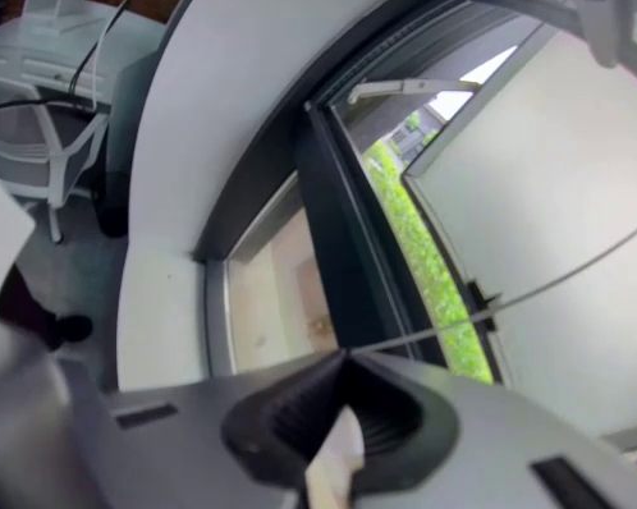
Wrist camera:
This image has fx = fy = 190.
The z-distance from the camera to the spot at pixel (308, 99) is 31cm.
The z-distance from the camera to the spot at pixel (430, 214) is 42cm.
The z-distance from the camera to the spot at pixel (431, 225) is 41cm.
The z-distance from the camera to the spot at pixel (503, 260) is 29cm.
